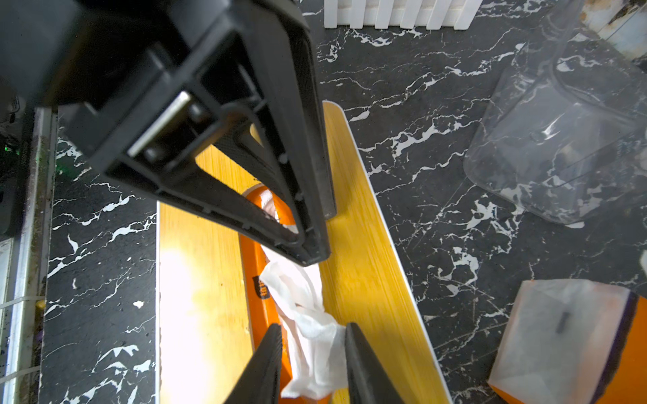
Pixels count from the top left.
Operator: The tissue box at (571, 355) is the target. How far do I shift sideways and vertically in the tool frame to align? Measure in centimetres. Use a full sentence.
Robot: Aligning the claw with the tissue box at (571, 355) in the gripper frame takes 15.2cm to the right and 4.6cm down.
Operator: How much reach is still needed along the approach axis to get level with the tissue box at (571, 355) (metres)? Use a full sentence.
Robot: The along-axis distance from the fingertips to the tissue box at (571, 355) works out to 0.021m.
